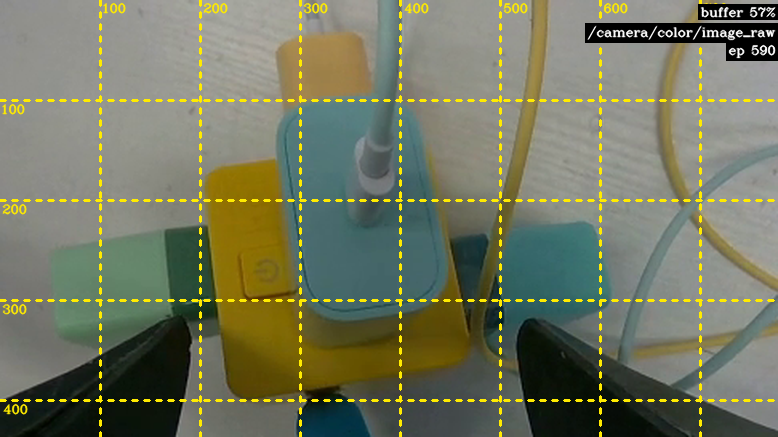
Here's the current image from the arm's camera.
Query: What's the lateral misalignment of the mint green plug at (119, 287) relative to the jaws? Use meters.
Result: left: 0.061
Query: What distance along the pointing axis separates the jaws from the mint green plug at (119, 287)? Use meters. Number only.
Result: 0.018
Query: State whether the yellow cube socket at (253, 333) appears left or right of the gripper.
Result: left
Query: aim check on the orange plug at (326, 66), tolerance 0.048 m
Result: yes
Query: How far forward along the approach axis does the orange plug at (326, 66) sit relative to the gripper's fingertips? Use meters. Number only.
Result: 0.075
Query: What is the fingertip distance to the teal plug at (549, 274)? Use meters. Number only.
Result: 0.059
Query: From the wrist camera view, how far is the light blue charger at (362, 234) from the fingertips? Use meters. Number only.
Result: 0.043
